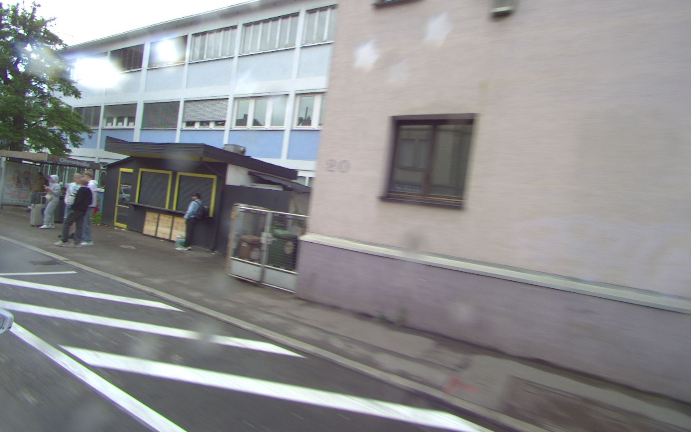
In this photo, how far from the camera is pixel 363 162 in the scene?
6130 mm

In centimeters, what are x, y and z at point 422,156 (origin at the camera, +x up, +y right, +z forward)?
(188, 215, 1006)

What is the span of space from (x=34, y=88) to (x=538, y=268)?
23.9 m

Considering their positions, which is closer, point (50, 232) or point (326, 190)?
point (326, 190)

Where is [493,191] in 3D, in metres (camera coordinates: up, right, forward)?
(0.47, 2.10, 5.07)

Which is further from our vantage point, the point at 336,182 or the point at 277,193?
the point at 277,193

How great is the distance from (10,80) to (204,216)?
677 inches

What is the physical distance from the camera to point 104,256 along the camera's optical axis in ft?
27.8

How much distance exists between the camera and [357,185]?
6.17 m

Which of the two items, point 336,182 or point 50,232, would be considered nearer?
point 336,182

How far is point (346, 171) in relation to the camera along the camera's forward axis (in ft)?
20.5

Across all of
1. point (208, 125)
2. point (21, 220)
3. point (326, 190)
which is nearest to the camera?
point (326, 190)

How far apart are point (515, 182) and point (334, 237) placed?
3.03 metres

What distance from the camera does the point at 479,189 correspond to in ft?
16.9

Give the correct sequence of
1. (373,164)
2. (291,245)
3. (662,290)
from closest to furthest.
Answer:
(662,290), (373,164), (291,245)

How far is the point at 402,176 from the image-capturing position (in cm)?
962

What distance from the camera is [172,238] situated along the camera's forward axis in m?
11.6

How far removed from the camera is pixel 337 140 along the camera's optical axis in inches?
252

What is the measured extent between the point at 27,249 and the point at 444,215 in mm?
9474

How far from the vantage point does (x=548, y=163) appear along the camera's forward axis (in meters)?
4.73

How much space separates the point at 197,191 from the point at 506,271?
384 inches

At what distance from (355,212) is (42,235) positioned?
10.2 metres

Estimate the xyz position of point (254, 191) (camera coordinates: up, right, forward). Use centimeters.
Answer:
(95, -266, 1017)
